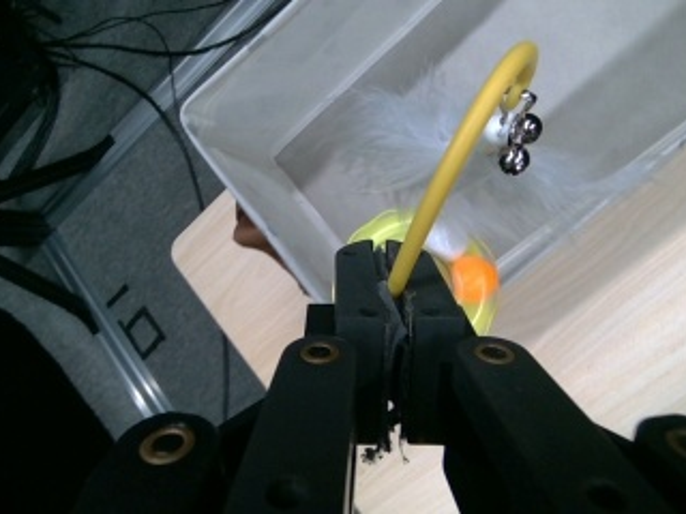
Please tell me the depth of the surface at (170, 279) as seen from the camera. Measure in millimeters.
Approx. 1313 millimeters
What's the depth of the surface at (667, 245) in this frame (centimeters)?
Approx. 46.3 centimeters
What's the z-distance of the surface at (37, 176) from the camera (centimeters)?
Approx. 127.9 centimeters
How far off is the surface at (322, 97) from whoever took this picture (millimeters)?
Approx. 537 millimeters
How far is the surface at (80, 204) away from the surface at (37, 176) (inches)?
Approx. 5.6 inches
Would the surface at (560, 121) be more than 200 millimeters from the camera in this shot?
Yes
